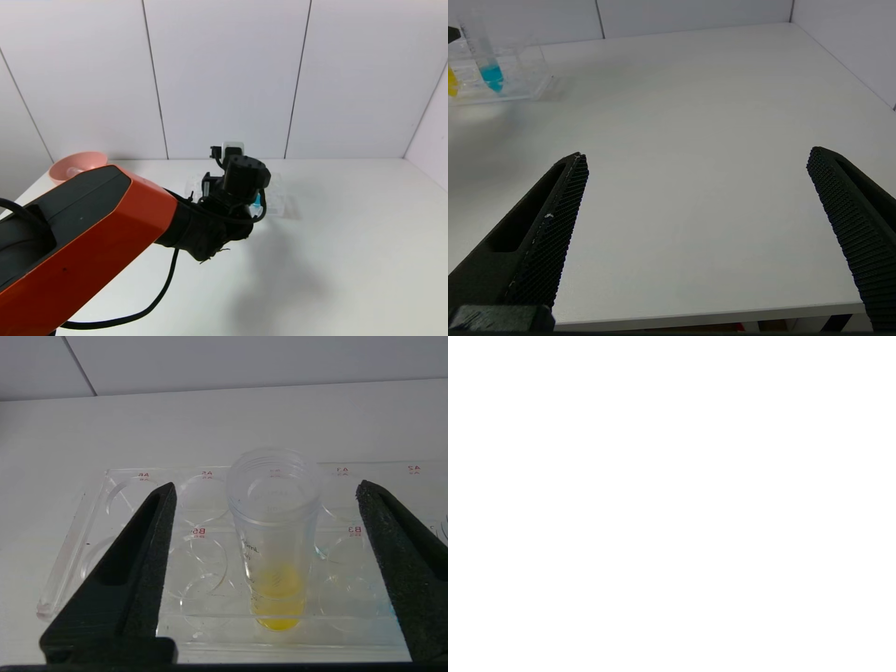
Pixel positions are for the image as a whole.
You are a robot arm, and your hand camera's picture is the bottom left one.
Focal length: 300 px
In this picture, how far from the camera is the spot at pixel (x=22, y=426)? 33.6 cm
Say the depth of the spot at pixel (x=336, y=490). 23.6 cm
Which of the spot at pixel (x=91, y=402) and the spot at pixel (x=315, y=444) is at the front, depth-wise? the spot at pixel (x=315, y=444)
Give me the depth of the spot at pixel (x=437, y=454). 24.3 cm
